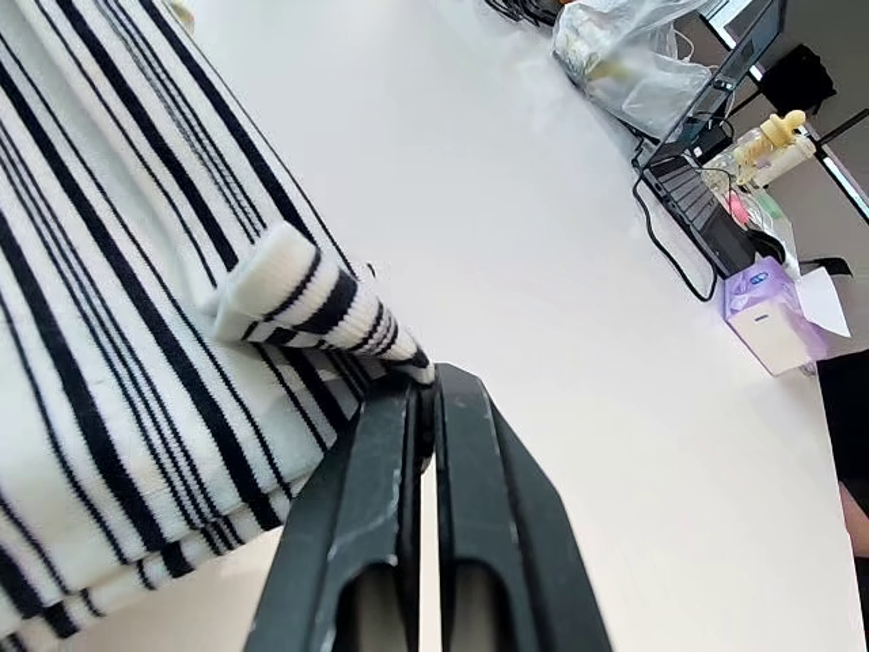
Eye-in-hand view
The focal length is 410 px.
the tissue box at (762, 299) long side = 14.1 centimetres
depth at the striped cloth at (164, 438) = 7.6 centimetres
